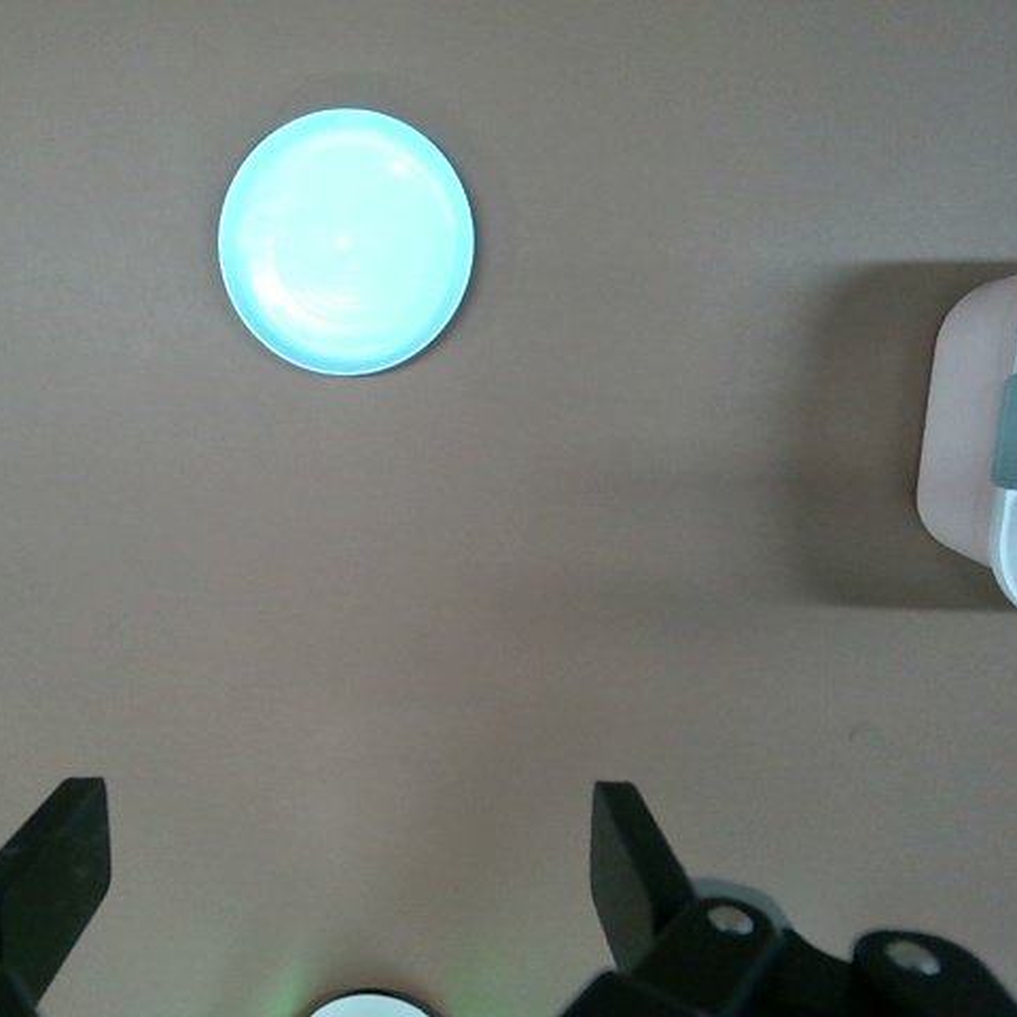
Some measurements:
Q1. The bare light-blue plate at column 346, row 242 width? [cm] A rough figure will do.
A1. 19

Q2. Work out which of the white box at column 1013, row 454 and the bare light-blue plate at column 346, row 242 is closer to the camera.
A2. white box

